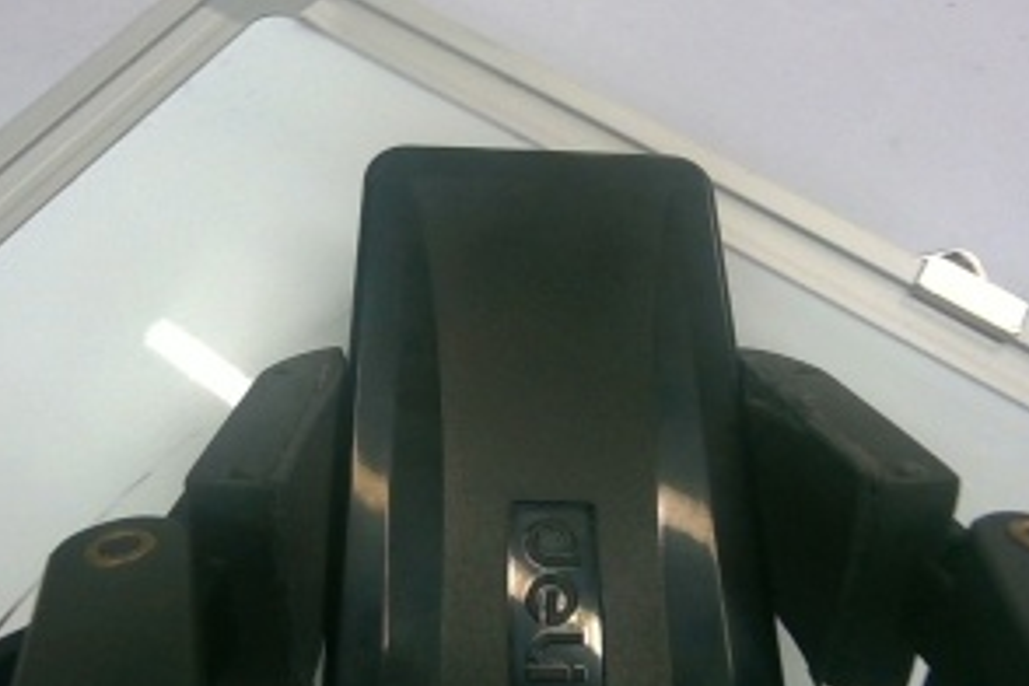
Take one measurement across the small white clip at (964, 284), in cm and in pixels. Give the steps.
Actual size ≈ 2.0 cm
Endpoints: (925, 260), (1023, 321)
Apparent size = √((1023 − 925)² + (321 − 260)²) = 115 px
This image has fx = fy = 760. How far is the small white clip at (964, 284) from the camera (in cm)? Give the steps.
Distance from the camera = focal length × actual size ÷ apparent size = 760 × 2.0 ÷ 115 = 13.2 cm
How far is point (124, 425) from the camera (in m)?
0.12
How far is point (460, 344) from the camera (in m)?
0.09
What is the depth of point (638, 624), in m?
0.07
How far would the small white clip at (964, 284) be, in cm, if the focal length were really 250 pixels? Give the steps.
Distance from the camera = focal length × actual size ÷ apparent size = 250 × 2.0 ÷ 115 = 4.3 cm
